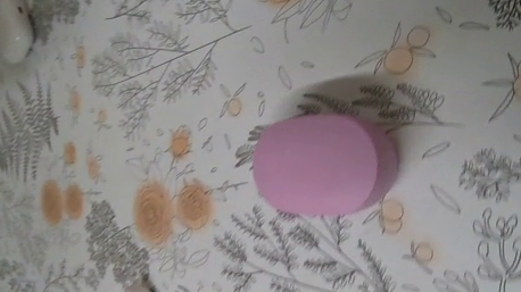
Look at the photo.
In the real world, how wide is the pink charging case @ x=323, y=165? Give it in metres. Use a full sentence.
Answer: Side to side, the width of the pink charging case @ x=323, y=165 is about 0.040 m.
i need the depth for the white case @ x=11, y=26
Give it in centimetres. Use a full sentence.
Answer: From the viewpoint of this photo, the white case @ x=11, y=26 is 38.5 cm away.
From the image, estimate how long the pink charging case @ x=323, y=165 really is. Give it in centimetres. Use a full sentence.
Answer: Judging from the image, the pink charging case @ x=323, y=165 is about 6.1 cm long.
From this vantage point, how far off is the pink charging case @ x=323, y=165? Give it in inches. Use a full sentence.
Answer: In camera coordinates, the pink charging case @ x=323, y=165 has a depth of 6.8 in.
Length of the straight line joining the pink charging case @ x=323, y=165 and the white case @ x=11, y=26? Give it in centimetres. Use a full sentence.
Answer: The estimated distance from the white case @ x=11, y=26 to the pink charging case @ x=323, y=165 is 33.8 cm.
